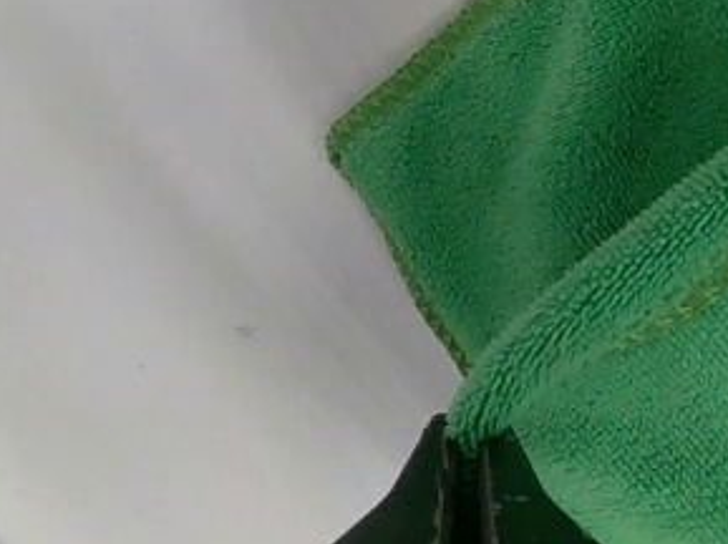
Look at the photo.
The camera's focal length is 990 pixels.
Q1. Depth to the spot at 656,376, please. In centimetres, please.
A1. 15.8

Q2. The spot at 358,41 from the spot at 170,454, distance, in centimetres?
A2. 10.4

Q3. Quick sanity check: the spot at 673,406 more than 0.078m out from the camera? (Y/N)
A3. Y

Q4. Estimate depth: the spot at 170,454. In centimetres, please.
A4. 22.0

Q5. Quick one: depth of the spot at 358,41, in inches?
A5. 6.6

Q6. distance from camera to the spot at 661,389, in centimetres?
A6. 15.9

